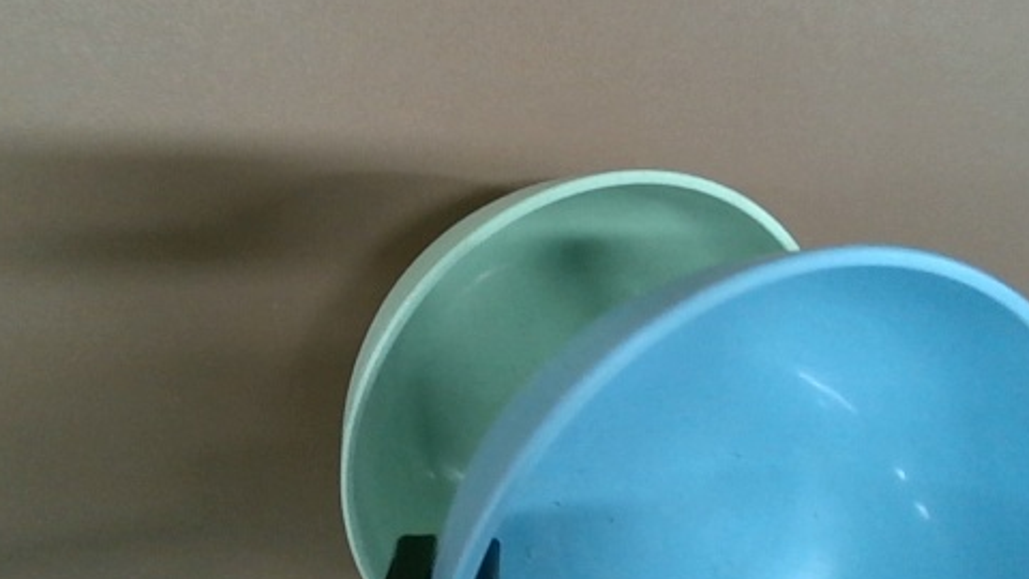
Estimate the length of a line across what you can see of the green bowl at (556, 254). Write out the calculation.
Real size ≈ 10.5 cm
Edges: (343, 466), (695, 179)
Size in pixels = sqrt((695 - 343)^2 + (466 - 179)^2) = 454 px
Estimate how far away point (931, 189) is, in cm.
29.7
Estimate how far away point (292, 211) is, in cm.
21.6
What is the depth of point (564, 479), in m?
0.166
